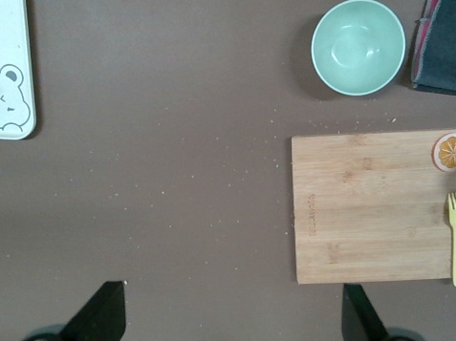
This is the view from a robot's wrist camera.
Q1. The wooden cutting board @ (370, 192) is on the left or the right of the end effector?
A1. right

Q2. Project the fingertip-to-wooden cutting board @ (370, 192) vector onto the approach axis: how long is it?
A2. 38.3 centimetres

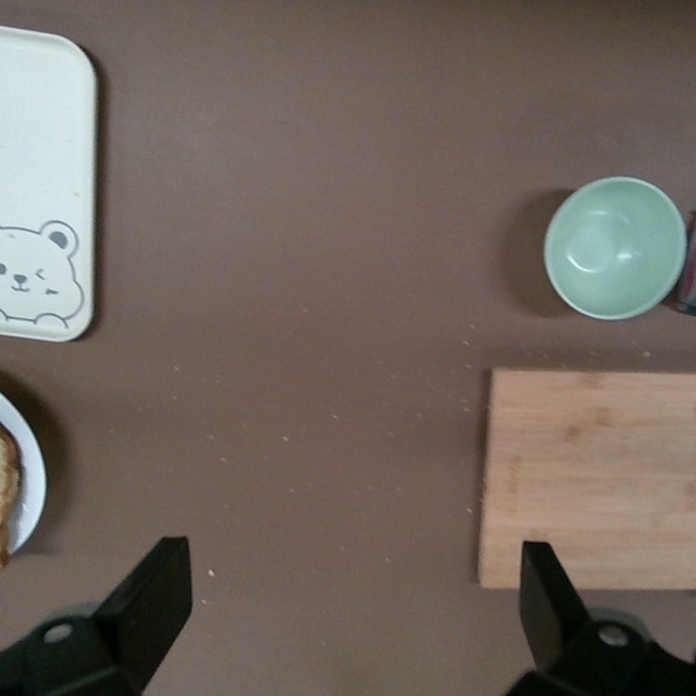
Q3. The wooden cutting board @ (602, 457) is on the left or the right of the end effector?
A3. right

Q4. Project the fingertip-to-wooden cutting board @ (602, 457) vector onto the approach axis: how long is it?
A4. 38.3 centimetres

